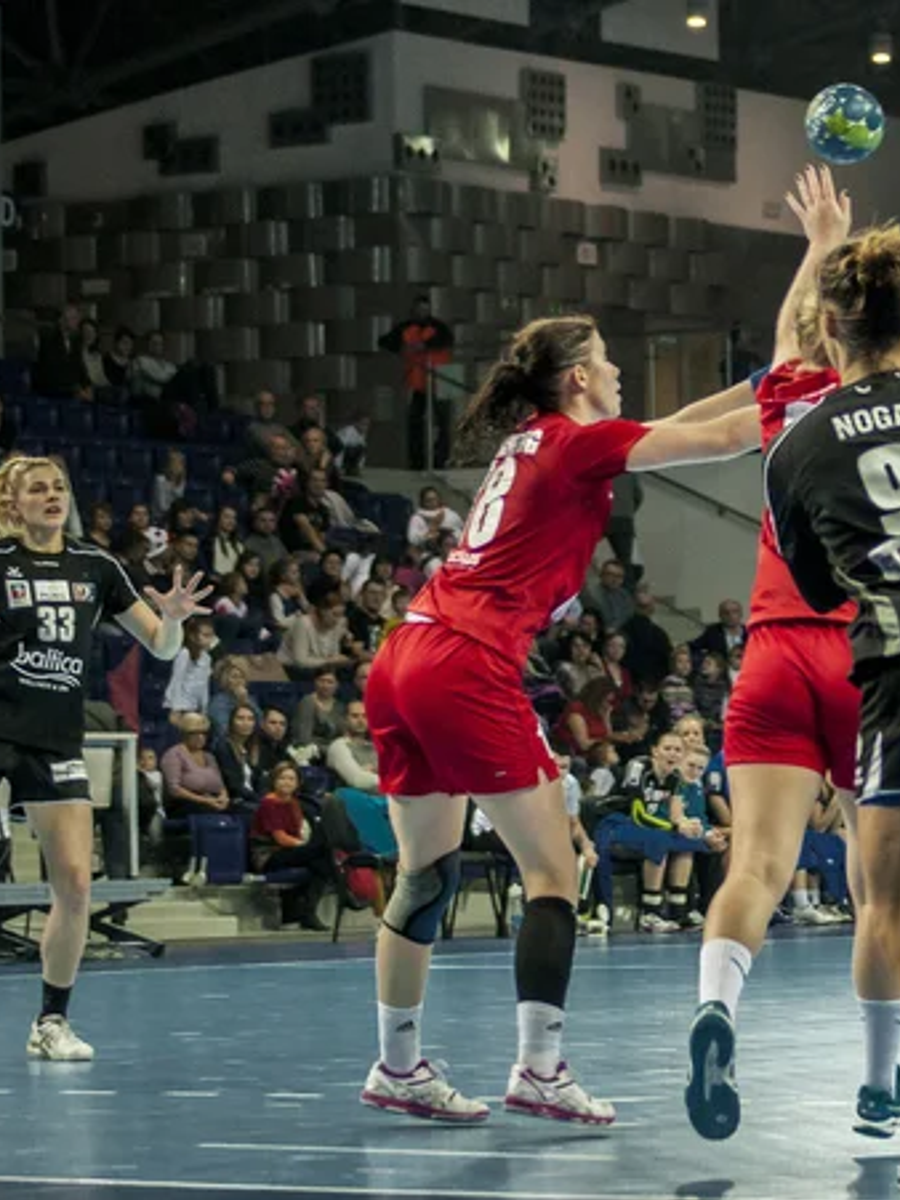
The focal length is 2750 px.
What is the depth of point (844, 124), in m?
8.578
